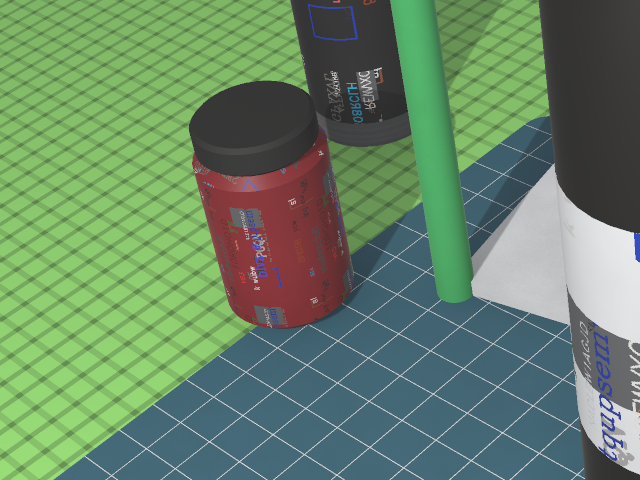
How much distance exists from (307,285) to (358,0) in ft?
0.527

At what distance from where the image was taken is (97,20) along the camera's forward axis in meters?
1.030

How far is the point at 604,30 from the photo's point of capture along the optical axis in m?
0.488

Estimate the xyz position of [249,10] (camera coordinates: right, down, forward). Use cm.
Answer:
(-4.3, -14.2, 100.8)

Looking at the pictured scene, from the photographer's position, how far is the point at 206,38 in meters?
0.990

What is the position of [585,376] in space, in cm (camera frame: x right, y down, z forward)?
(9.7, 5.0, 59.9)

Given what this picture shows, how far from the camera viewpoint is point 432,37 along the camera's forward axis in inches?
26.48

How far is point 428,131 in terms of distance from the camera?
69.8 cm

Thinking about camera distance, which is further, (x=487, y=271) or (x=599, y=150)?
(x=487, y=271)

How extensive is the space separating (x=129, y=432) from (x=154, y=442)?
0.015m

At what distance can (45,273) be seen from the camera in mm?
830

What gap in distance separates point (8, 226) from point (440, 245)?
256 mm

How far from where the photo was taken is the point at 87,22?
1.030 meters

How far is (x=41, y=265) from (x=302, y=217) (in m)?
0.179

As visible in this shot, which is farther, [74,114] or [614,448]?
[74,114]

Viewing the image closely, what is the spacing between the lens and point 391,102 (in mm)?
855

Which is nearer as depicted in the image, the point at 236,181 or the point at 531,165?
the point at 236,181
